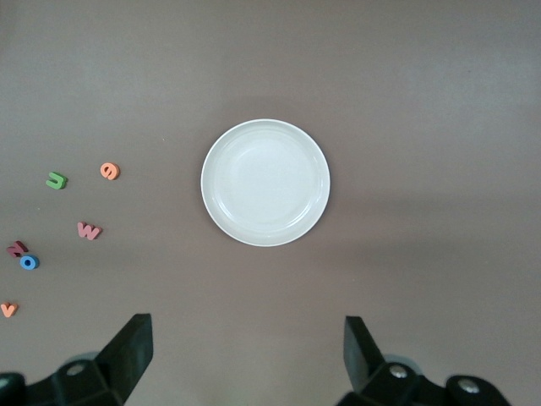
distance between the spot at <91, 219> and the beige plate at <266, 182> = 29.8 cm.
